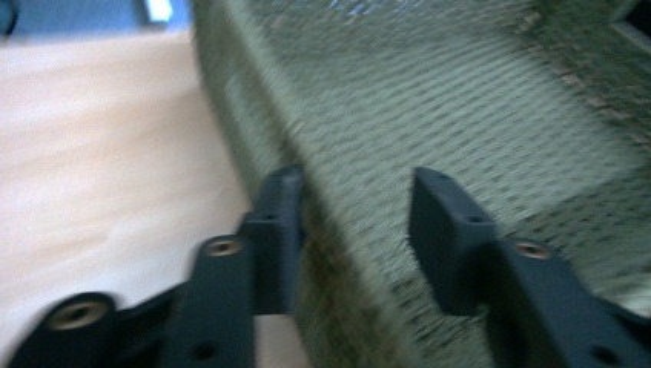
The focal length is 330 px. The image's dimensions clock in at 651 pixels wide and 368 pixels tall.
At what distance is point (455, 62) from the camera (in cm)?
35.4

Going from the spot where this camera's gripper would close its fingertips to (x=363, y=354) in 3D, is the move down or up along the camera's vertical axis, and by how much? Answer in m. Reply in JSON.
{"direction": "down", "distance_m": 0.044}

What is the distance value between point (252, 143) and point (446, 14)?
265 mm

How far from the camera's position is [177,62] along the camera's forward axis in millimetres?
295

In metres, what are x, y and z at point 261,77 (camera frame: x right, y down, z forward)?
(-0.027, -0.046, 0.143)

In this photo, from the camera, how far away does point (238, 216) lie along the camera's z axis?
21.8 centimetres

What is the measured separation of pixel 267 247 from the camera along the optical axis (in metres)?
0.08

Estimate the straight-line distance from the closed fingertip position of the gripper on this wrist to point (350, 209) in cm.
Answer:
11.3

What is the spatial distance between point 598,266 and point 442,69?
219 millimetres

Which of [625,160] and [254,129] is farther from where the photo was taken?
[625,160]

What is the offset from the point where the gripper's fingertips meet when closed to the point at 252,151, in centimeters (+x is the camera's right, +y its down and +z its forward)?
(-5.1, -2.7, 7.7)

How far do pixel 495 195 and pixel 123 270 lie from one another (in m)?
0.26

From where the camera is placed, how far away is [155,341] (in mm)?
61

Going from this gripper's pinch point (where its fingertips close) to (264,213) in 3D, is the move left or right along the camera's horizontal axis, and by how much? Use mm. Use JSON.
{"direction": "left", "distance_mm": 24}

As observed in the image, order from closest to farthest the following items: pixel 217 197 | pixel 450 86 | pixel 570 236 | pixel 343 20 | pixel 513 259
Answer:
pixel 513 259 < pixel 217 197 < pixel 570 236 < pixel 343 20 < pixel 450 86

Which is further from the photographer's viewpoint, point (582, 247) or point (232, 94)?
point (582, 247)

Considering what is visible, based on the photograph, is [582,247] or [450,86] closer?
[582,247]

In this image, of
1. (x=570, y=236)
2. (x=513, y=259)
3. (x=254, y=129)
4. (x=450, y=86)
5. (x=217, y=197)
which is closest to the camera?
(x=513, y=259)

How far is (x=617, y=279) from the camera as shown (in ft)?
0.75

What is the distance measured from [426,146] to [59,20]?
154.2 cm

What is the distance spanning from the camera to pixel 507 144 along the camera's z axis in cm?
29.3

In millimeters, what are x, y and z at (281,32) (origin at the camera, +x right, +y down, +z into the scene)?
(-36, -124, 273)

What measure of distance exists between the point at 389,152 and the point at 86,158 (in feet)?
0.71

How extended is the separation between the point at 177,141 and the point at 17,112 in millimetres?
111

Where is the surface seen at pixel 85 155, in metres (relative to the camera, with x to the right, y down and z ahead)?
(-0.163, -0.020, 0.225)

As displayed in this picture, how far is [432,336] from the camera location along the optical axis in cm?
19.0

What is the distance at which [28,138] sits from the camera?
0.22 meters
